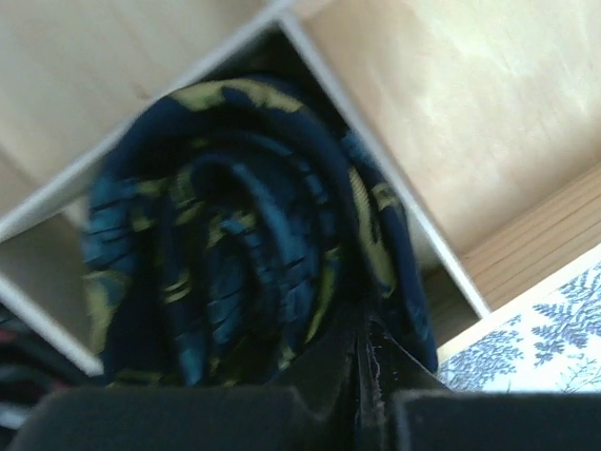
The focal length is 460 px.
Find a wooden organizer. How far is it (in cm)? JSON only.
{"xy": [552, 116], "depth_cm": 17.6}
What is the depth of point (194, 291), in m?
0.132
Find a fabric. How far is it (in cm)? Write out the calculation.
Pixel: (247, 226)
Endpoints: (84, 241), (404, 218)
Span in the image = √((404 - 84)² + (241 - 218)²) = 321 px
Physical span ≈ 8.2 cm
Depth = focal length · physical span / span in the image = 460 · 8.2 / 321 = 11.8 cm
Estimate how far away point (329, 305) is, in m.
0.128
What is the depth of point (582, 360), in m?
0.218
